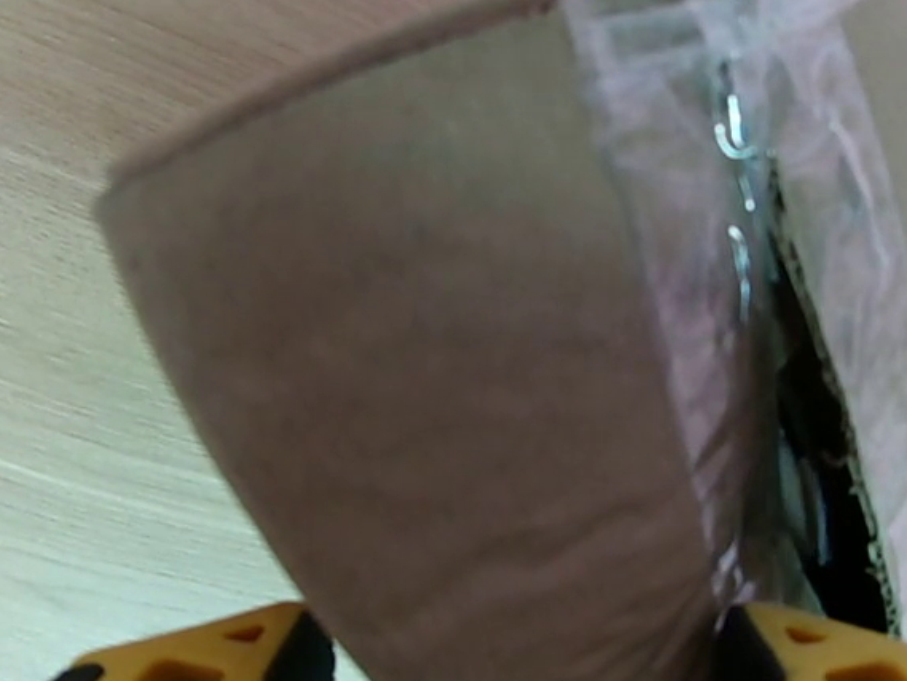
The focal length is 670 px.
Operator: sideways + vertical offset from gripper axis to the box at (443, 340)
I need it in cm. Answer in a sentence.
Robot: For the TCP to aim directly at the box at (443, 340), the required in-plane correction is 1.0 cm left and 5.0 cm up.
